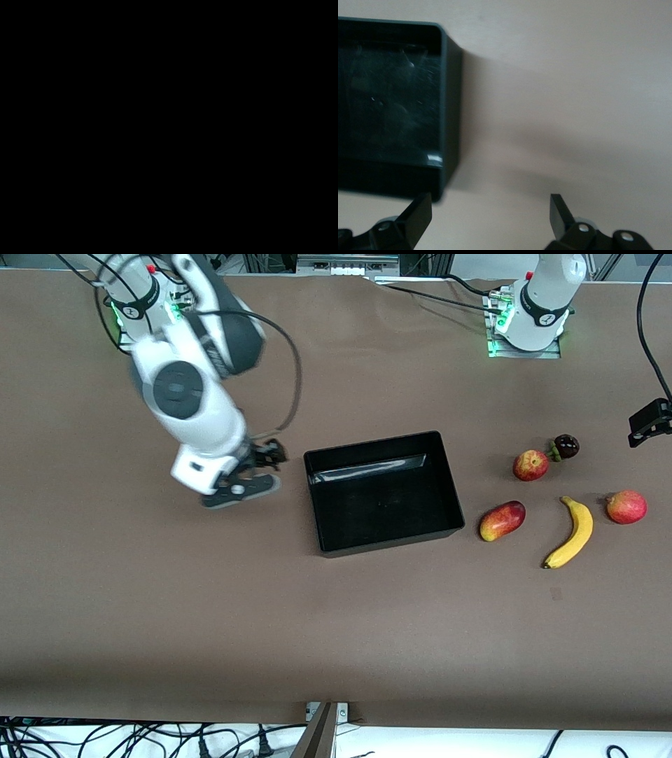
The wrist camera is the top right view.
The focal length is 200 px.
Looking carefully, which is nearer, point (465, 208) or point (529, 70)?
point (529, 70)

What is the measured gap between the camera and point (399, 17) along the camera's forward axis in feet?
1.108

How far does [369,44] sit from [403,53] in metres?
0.060

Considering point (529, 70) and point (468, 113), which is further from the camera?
point (468, 113)

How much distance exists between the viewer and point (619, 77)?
0.328 meters

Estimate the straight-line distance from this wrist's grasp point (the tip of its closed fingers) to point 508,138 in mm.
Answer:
204

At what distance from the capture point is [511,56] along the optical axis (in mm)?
336

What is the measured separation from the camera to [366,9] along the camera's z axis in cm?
33.9

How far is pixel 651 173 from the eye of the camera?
0.354m

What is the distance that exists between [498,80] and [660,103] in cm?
27.1

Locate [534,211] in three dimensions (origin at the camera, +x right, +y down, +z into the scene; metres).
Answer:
(0.054, 0.165, 0.388)

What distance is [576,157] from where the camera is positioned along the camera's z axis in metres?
0.360

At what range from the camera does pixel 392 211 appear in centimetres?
41.6

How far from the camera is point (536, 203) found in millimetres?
384

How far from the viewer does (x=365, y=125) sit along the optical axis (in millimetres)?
368

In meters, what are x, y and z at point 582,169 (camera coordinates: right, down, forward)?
(0.139, 0.080, 0.364)

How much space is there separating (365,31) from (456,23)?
0.438 feet

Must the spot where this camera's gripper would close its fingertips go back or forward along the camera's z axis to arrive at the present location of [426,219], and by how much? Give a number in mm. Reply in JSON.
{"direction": "back", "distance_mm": 22}

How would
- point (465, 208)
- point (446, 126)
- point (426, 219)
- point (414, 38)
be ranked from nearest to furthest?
point (426, 219)
point (446, 126)
point (414, 38)
point (465, 208)

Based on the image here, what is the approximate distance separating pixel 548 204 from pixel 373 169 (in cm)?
32.2

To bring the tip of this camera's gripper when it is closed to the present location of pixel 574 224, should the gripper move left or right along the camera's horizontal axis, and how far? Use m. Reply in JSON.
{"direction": "right", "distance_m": 0.048}

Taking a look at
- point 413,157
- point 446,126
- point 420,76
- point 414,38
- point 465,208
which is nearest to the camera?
point 446,126

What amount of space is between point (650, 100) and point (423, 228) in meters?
0.370

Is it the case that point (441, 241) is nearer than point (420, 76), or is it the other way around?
point (420, 76)

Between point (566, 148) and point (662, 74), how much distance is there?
19.4cm

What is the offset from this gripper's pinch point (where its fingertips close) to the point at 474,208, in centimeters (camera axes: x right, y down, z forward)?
(-5.1, 10.3, 23.3)

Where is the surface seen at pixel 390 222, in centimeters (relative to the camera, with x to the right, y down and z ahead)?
(-6.4, 5.4, 11.1)
